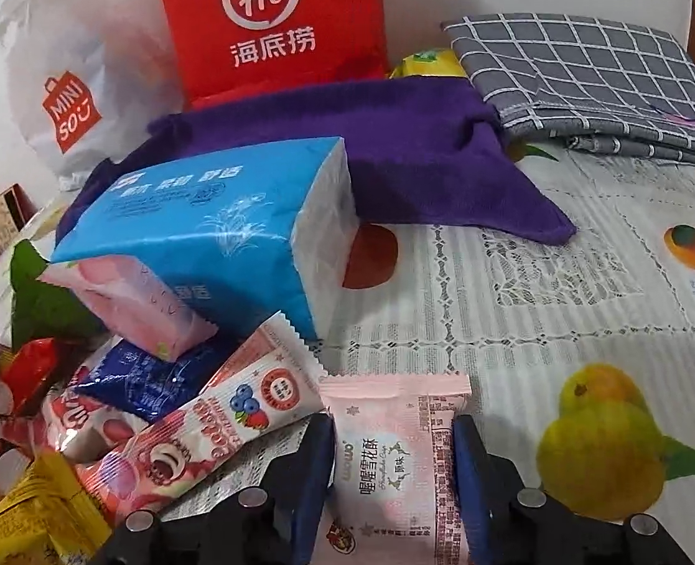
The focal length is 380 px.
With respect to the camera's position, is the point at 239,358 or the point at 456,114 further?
the point at 456,114

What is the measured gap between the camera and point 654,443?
0.098 m

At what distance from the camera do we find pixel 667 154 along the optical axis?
0.818 feet

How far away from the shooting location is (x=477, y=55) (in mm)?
319

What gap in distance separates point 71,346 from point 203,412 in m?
0.105

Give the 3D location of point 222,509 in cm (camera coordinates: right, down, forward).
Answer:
(-2.8, 4.6, 6.7)

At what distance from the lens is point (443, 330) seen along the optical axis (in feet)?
0.517

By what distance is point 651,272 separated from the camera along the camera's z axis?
15.9 centimetres

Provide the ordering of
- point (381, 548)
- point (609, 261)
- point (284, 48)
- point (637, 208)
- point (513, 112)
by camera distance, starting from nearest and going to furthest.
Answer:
1. point (381, 548)
2. point (609, 261)
3. point (637, 208)
4. point (513, 112)
5. point (284, 48)

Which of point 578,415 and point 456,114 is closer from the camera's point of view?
point 578,415

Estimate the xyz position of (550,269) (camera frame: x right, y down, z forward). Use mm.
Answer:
(100, -8, 172)

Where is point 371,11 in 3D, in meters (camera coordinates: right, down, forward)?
(0.014, -0.275, 0.316)

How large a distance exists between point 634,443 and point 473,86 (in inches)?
12.65

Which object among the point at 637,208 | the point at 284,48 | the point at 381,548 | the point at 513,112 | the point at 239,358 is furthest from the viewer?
the point at 284,48

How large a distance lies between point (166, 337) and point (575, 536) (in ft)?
0.440

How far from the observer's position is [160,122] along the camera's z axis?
0.390 metres

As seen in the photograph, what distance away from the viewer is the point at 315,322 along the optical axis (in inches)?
6.16

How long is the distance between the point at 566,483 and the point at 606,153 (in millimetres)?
285

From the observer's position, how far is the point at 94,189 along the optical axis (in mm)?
290

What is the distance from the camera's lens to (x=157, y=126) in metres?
0.390

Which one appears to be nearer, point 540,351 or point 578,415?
point 578,415

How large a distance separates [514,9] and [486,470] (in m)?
0.520

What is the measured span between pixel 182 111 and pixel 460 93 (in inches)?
13.03
